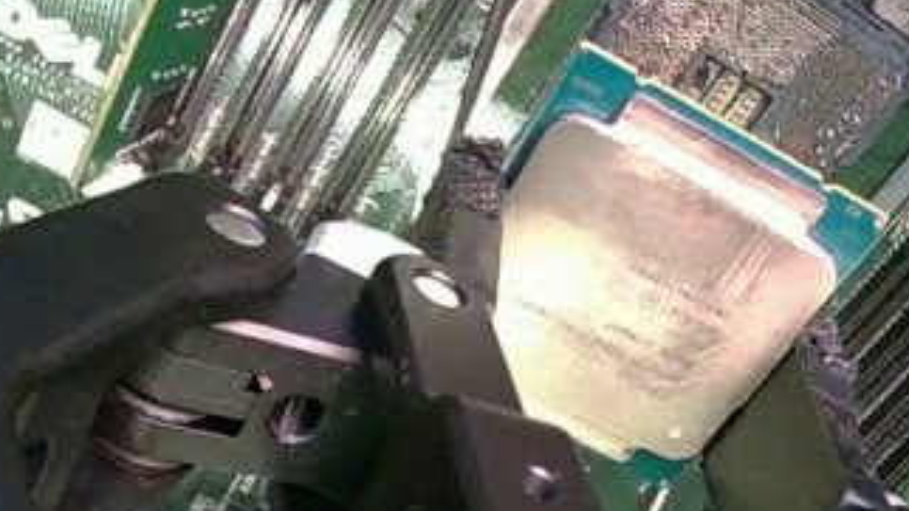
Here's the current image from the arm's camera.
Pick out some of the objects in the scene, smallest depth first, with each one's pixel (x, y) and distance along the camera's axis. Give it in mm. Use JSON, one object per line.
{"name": "white plastic connector", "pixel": [354, 247], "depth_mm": 121}
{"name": "metal CPU socket", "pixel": [659, 261], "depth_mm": 141}

